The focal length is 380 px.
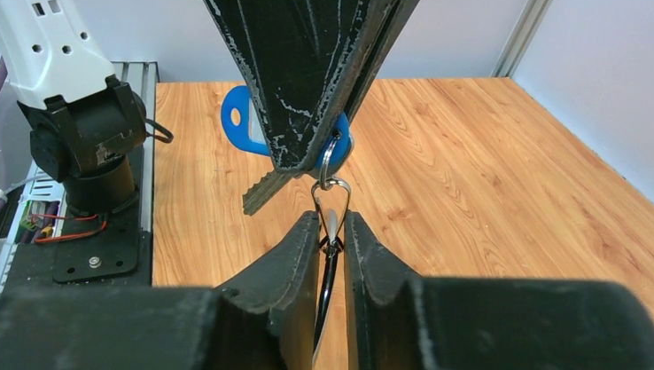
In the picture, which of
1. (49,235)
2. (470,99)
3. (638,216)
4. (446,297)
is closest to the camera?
(446,297)

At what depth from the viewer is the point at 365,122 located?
0.610 m

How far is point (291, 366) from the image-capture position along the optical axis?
6.3 centimetres

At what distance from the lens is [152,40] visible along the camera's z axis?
612 mm

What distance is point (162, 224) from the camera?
0.415 m

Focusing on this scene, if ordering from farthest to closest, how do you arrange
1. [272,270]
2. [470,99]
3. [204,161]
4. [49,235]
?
1. [470,99]
2. [204,161]
3. [49,235]
4. [272,270]

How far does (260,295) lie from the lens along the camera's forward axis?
0.240 feet

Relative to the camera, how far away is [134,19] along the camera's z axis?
0.583m

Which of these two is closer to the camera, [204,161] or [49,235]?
[49,235]

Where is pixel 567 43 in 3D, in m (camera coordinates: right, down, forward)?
(0.459, -0.269, 0.706)

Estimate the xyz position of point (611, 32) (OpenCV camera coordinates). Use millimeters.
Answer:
(484, -260, 628)

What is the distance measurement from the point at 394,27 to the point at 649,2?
0.718m

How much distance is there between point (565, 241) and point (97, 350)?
56.7 centimetres

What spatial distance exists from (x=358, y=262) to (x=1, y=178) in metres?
0.496

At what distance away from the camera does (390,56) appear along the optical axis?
29.49 inches

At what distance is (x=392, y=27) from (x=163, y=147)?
46.3 cm

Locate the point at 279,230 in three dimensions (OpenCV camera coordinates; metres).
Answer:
(-0.053, 0.051, 0.433)

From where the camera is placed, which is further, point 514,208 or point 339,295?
point 514,208

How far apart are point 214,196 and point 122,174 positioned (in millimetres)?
106

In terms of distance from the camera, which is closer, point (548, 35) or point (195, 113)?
point (195, 113)

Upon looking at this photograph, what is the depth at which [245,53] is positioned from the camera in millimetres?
104

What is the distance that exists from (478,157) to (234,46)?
552 millimetres

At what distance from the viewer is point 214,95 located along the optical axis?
60.1 centimetres
